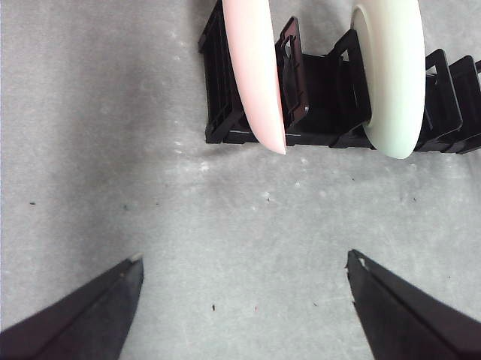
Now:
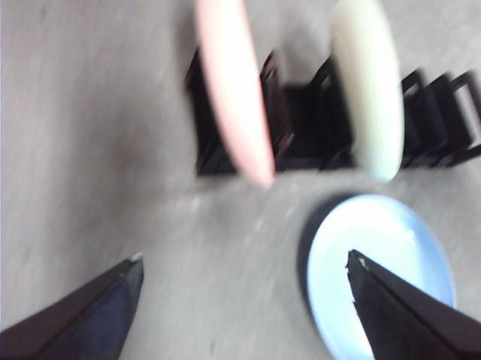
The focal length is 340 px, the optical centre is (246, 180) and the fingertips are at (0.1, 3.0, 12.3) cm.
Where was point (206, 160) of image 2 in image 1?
[217, 125]
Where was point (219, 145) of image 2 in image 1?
[233, 109]
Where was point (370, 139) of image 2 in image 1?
[386, 119]
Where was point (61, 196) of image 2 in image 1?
[66, 151]
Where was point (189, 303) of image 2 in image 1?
[192, 266]
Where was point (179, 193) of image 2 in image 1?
[188, 157]
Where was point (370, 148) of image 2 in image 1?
[384, 128]
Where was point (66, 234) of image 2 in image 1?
[71, 189]
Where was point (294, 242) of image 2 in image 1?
[300, 215]
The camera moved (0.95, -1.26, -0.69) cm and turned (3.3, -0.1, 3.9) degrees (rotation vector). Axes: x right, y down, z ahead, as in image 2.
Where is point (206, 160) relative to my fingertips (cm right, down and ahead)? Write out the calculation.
Match in image 1: (217, 125)
Lens distortion: small
Without the rotation = (217, 125) rotated by (-3.3, 0.1, -3.9) degrees = (215, 147)
Disparity in y = 147 - 160 = -13 px
Pixels from centre = 147 - 180 = -33 px
Depth = (focal length · move down - pixels from centre · move ahead) / disparity = (340 · (-1.26) - (-33) · (-0.69)) / (-13) = (-428.4 - 22.77) / (-13) = -451.17 / (-13) = 34.7 cm
Right of the camera = (x - centre x) · depth / focal length = (206 - 246) · 34.7 / 340 = -4.1 cm
Down from the camera = (y - centre y) · depth / focal length = (160 - 180) · 34.7 / 340 = -2.0 cm
Offset = (right, down, depth) - fingertips = (-4.1, -2.0, 34.7) - (0.1, 3.0, 12.3) = (-4.2, -5.0, 22.4) cm
Between the fingers? no
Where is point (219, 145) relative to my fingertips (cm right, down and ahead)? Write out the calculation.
Match in image 1: (233, 109)
Lens distortion: small
Without the rotation = (233, 109) rotated by (-3.3, 0.1, -3.9) degrees = (230, 130)
Disparity in y = 130 - 145 = -15 px
Pixels from centre = 130 - 180 = -50 px
Depth = (focal length · move down - pixels from centre · move ahead) / disparity = (340 · (-1.26) - (-50) · (-0.69)) / (-15) = (-428.4 - 34.5) / (-15) = -462.9 / (-15) = 30.9 cm
Right of the camera = (x - centre x) · depth / focal length = (219 - 246) · 30.9 / 340 = -2.5 cm
Down from the camera = (y - centre y) · depth / focal length = (145 - 180) · 30.9 / 340 = -3.2 cm
Offset = (right, down, depth) - fingertips = (-2.5, -3.2, 30.9) - (0.1, 3.0, 12.3) = (-2.6, -6.2, 18.6) cm
Between the fingers? no
